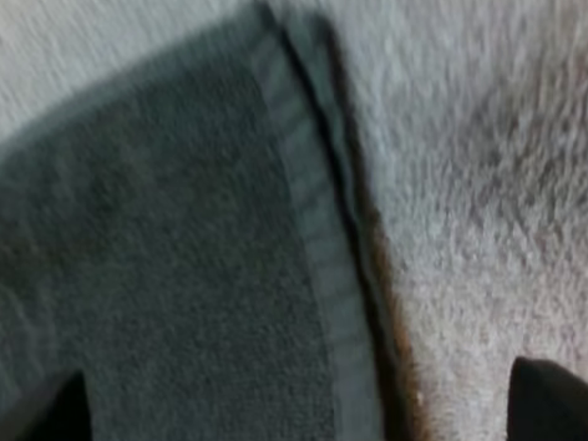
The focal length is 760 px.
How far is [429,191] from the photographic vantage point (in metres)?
0.161

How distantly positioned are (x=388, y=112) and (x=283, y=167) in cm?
3.1

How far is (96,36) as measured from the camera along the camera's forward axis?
8.38 inches

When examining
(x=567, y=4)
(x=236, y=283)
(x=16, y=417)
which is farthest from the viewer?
(x=236, y=283)

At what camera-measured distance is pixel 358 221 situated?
0.574 ft

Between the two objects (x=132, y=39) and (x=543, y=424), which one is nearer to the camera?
(x=543, y=424)

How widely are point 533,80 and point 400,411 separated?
8.0 cm

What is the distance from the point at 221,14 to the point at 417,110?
0.060 meters

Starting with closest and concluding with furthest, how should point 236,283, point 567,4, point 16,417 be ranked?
point 16,417 → point 567,4 → point 236,283

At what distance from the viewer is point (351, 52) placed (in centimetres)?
16.7

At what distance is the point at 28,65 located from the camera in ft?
0.770

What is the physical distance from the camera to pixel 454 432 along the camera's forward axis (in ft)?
0.551

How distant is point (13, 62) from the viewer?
0.239 metres

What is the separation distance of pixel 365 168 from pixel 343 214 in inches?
0.50

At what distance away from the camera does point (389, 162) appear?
0.166 m

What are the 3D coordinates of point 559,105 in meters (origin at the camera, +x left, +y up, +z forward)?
(-0.049, 0.021, 0.143)

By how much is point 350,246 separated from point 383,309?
0.016 meters

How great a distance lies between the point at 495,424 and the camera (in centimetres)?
16.3

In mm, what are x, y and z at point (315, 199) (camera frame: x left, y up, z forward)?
(-5, 5, 179)

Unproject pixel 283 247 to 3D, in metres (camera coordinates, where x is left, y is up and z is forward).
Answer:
(0.003, -0.006, 0.181)

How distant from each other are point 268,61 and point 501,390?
9.2cm
